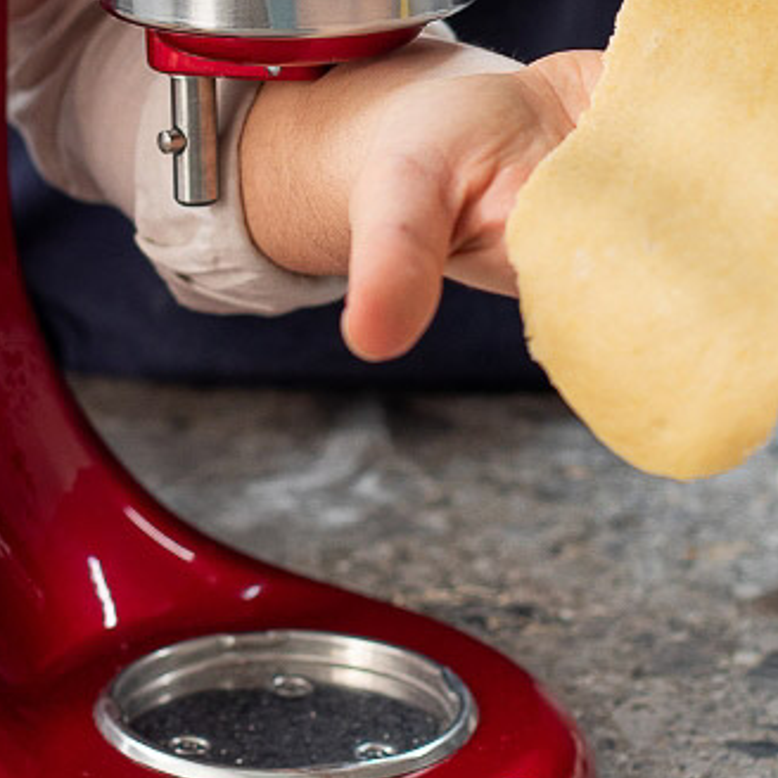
Could you estimate how far the circular metal plate on base at (288, 712) is from the camera (cm)?
Answer: 110.7 centimeters.
